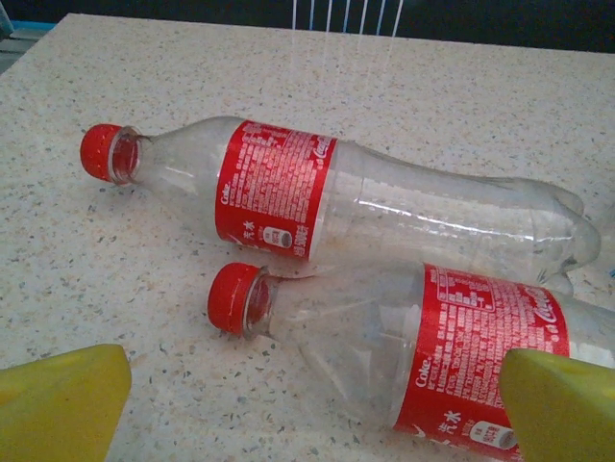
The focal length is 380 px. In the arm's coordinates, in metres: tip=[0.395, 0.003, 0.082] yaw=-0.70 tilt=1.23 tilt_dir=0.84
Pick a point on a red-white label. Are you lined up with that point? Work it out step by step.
Red-white label: at (274, 168)
Going straight down, the gripper lands at: (295, 441)
Offset right in the image: about -0.015 m
Offset up in the image: about 0.089 m
Image right, in the arm's axes = (cos(yaw), sin(yaw)) = (cos(-0.70), sin(-0.70)) = (0.765, -0.644)
Image up, in the arm's axes = (-sin(yaw), cos(yaw)) = (0.644, 0.765)
Move = offset right * image right + offset up * image up = -0.015 * (0.765, -0.644) + 0.089 * (0.644, 0.765) = (0.046, 0.078) m
New position = tip + move = (0.395, 0.003) + (0.046, 0.078) = (0.441, 0.081) m
Distance to move = sqrt(0.046^2 + 0.078^2) = 0.091 m
Lined up (within 0.02 m)? 0.091 >= 0.02, so no
